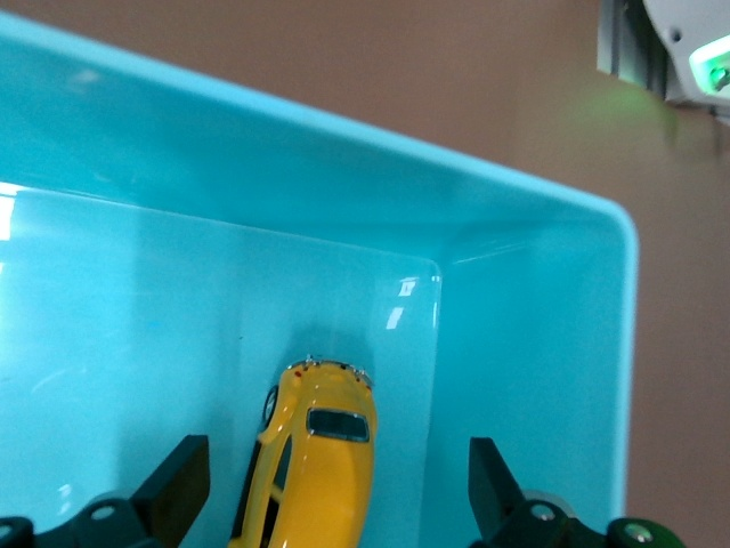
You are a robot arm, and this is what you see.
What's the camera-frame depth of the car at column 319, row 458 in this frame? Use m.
It's about 0.155 meters away.
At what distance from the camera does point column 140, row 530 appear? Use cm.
Looks like 9.5 centimeters.
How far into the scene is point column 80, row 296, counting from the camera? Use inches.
Around 6.4 inches.
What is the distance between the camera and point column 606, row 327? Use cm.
Roughly 14.5 centimeters.
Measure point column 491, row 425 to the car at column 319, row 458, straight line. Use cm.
That's roughly 7.5 centimeters.
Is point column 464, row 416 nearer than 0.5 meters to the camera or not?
yes
